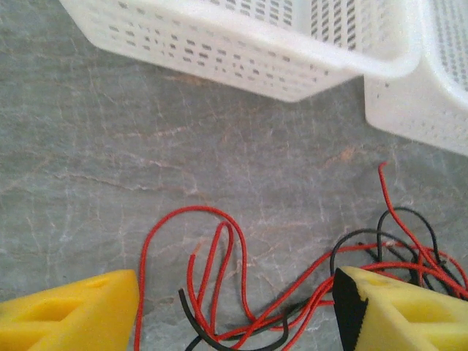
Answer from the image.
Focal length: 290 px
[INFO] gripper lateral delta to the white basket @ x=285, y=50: 1 in to the right
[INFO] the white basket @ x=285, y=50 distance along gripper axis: 4 in
